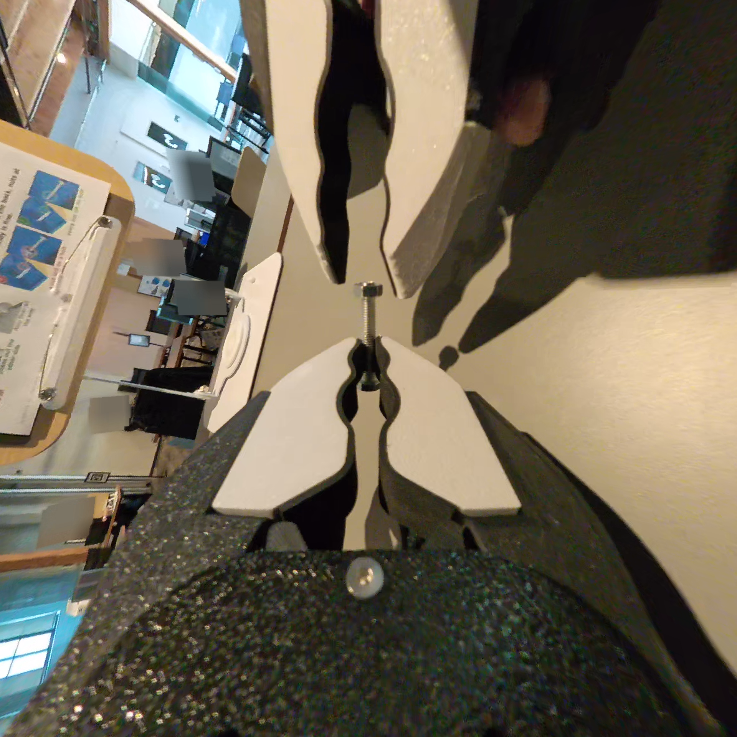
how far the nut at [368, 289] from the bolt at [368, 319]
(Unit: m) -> approx. 0.012 m
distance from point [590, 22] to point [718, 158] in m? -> approx. 0.094 m
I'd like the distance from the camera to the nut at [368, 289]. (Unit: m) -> approx. 0.114 m
